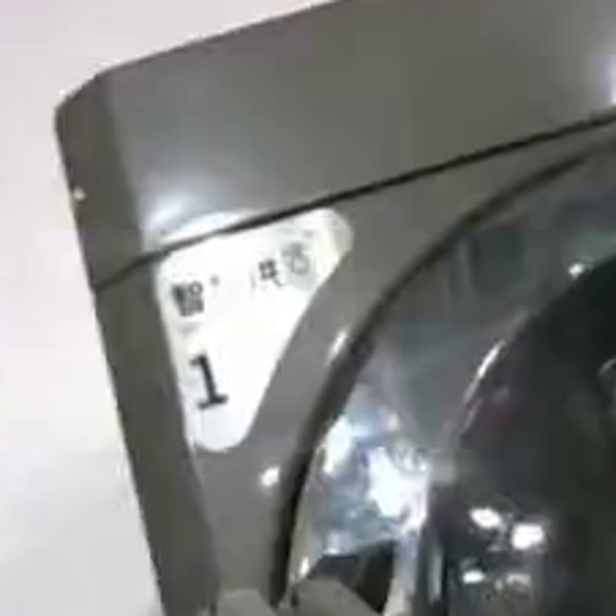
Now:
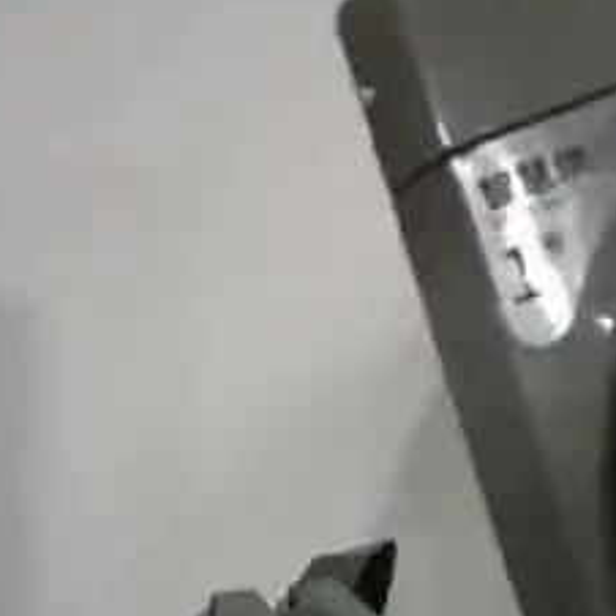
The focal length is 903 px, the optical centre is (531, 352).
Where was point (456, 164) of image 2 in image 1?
[153, 269]
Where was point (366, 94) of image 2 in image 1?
[76, 195]
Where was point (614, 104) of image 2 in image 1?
[306, 224]
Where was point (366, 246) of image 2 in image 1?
hidden
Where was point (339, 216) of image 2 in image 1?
hidden
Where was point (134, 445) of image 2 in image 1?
out of view
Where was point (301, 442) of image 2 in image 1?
[70, 521]
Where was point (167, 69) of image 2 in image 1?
out of view
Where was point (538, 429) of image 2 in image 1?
[208, 531]
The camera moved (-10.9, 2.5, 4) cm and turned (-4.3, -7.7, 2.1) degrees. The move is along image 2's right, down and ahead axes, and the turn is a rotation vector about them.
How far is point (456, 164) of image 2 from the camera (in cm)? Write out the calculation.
Match in image 1: (153, 269)
Lens distortion: small
Without the rotation = (153, 269) rotated by (4.3, 7.7, -2.1) degrees = (282, 217)
Parallax in x = 282 − 456 = -174 px
Pixels from centre = 282 − 531 = -249 px
Depth = (focal length × move right − pixels from centre × move ahead) / parallax = (903 × (-10.9) − (-249) × 4) / (-174) = (-9842.7 − (-996)) / (-174) = -8846.7 / (-174) = 50.8 cm
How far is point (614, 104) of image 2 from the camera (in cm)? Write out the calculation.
Match in image 1: (306, 224)
Lens distortion: small
Without the rotation = (306, 224) rotated by (4.3, 7.7, -2.1) degrees = (424, 164)
Parallax in x = 424 − 614 = -190 px
Pixels from centre = 424 − 531 = -107 px
Depth = (focal length × move right − pixels from centre × move ahead) / parallax = (903 × (-10.9) − (-107) × 4) / (-190) = (-9842.7 − (-428)) / (-190) = -9414.7 / (-190) = 49.6 cm
